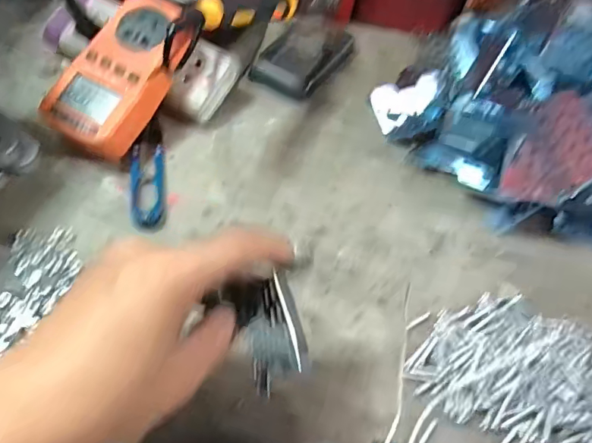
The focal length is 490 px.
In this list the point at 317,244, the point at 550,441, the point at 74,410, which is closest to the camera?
the point at 74,410

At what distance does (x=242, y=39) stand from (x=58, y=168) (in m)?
0.221

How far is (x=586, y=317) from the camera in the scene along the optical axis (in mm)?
345

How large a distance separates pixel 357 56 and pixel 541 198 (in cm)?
22.8

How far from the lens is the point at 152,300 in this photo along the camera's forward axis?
18.3 centimetres

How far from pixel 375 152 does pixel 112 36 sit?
230 mm

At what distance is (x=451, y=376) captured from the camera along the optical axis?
302 millimetres

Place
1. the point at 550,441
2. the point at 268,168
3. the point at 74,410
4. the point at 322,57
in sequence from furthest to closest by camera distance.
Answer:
the point at 322,57 > the point at 268,168 > the point at 550,441 > the point at 74,410

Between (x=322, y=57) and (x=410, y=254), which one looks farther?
(x=322, y=57)

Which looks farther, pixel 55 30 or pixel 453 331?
pixel 55 30

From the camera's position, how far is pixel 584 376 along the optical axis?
0.998 ft

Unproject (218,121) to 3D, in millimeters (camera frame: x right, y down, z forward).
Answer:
(-67, -85, 420)

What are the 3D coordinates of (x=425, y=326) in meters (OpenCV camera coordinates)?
(0.085, 0.069, 0.325)

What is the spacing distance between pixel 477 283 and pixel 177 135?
10.18 inches

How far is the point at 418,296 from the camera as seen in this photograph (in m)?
0.342

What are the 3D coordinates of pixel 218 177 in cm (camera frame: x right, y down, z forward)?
(-6.1, -3.4, 38.3)

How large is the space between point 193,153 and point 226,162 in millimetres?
28

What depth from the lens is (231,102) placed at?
0.437 meters

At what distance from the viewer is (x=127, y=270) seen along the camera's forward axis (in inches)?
7.25

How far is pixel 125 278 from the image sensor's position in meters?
0.183

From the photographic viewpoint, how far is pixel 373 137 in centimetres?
43.0

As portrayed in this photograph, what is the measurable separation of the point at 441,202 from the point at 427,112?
0.277ft
